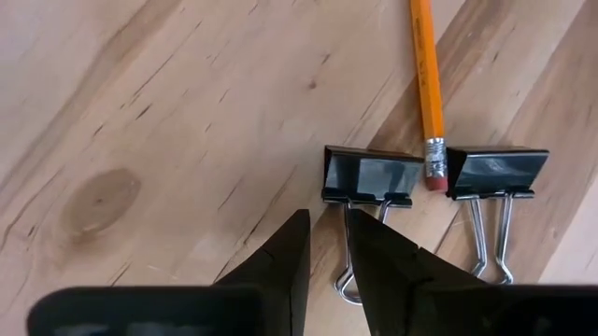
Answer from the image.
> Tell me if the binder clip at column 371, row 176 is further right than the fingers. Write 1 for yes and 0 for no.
1
